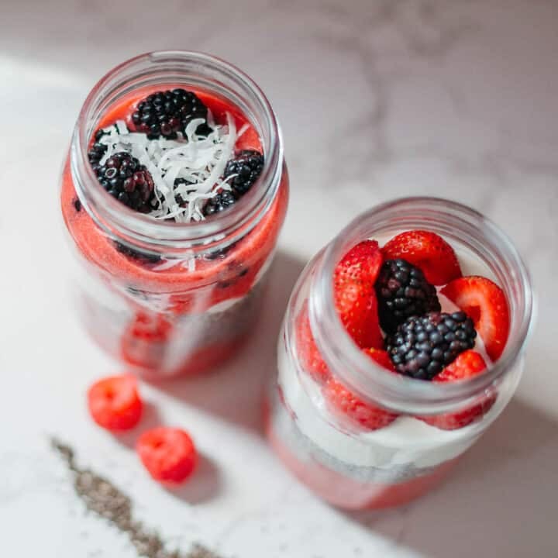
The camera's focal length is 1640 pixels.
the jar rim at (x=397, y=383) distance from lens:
523 millimeters.
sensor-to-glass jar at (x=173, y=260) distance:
574 millimeters.
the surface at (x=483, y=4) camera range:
712 millimeters.
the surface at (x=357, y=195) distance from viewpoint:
684 millimeters.
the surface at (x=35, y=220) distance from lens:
673 millimeters.
